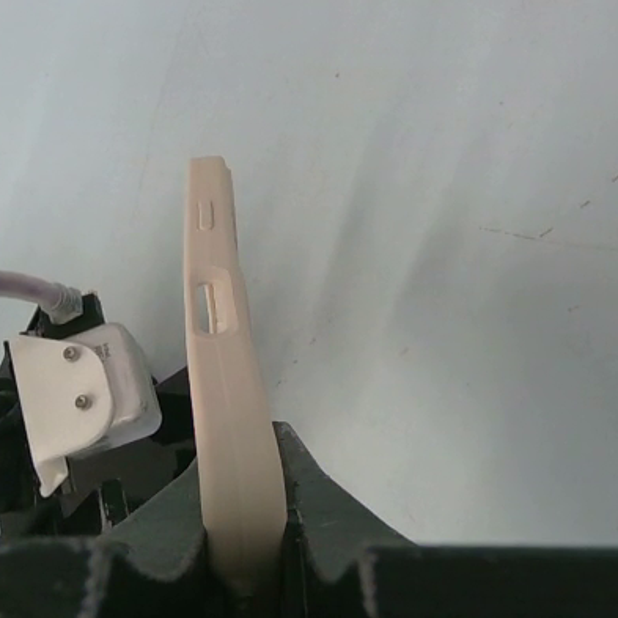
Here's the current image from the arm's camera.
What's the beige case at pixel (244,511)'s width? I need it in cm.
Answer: 1.2
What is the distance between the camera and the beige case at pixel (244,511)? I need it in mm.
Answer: 89
